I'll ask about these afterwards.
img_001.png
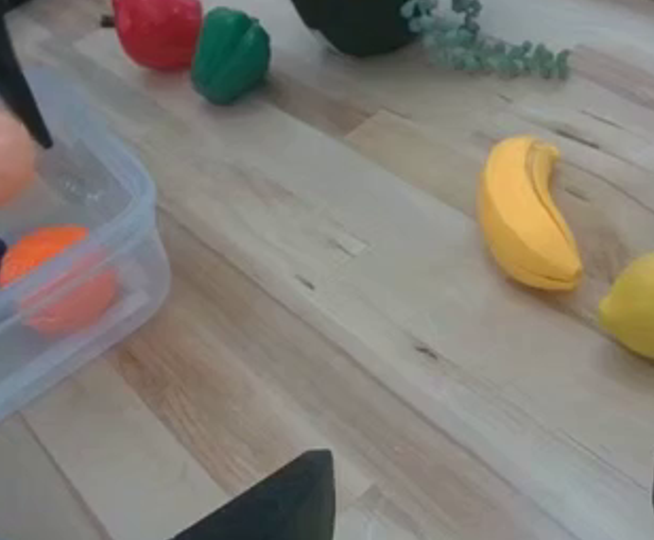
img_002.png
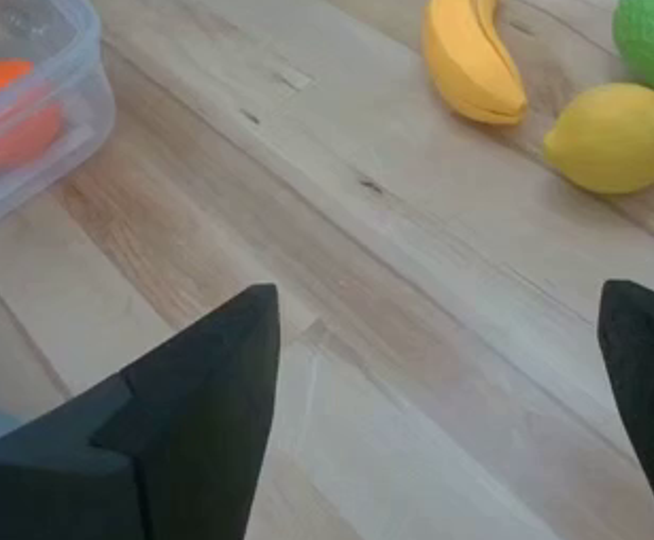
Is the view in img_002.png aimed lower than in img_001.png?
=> yes
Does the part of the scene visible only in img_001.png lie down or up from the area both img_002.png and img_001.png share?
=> up
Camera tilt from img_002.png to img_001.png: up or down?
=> up
